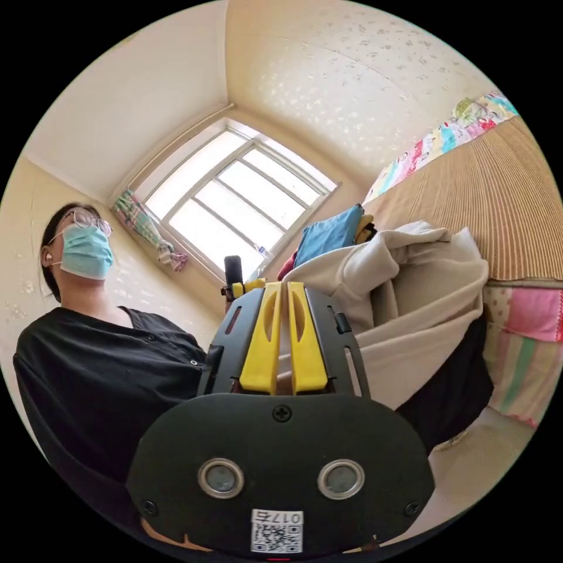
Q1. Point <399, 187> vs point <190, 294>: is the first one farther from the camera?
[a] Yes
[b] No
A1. b

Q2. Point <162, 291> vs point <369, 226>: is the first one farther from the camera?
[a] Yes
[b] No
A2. a

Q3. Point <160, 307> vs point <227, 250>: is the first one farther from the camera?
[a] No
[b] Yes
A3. a

